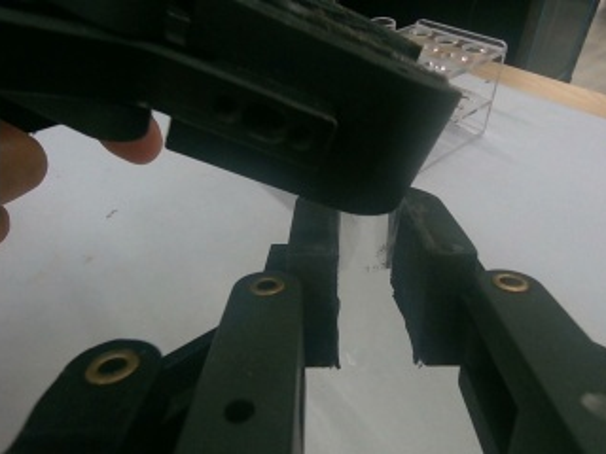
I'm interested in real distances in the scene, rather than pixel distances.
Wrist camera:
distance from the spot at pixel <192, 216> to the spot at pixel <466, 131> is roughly 22.5 cm
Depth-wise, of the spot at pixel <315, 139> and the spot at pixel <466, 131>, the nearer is the spot at pixel <315, 139>.
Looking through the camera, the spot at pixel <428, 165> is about 29.3 cm away.
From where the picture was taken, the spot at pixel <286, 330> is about 6.2 cm away.
